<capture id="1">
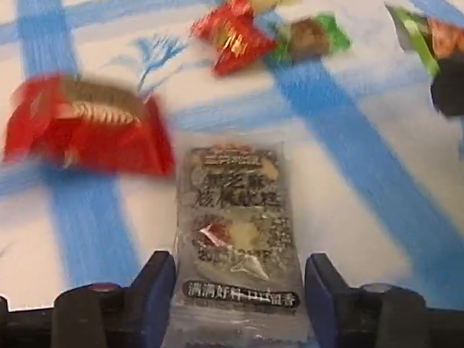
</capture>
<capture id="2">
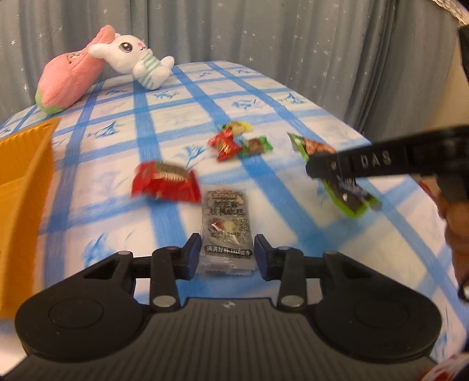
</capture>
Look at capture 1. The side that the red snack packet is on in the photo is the left.
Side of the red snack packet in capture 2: left.
